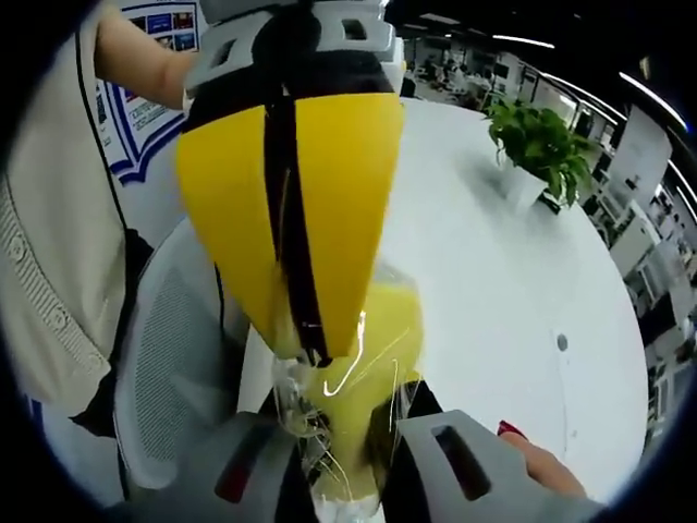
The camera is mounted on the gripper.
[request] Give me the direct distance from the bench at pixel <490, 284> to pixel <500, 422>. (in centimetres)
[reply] 25.9
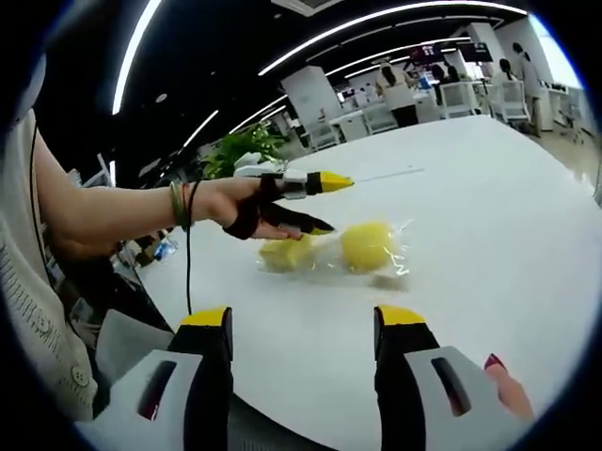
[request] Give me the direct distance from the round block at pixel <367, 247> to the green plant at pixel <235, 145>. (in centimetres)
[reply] 71.2
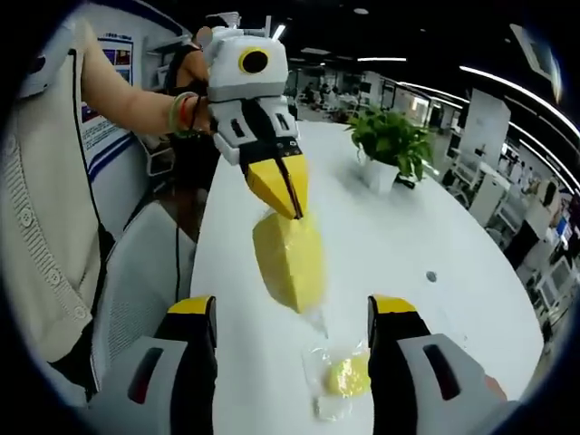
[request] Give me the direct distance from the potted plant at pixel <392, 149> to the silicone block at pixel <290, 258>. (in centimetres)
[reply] 61.5
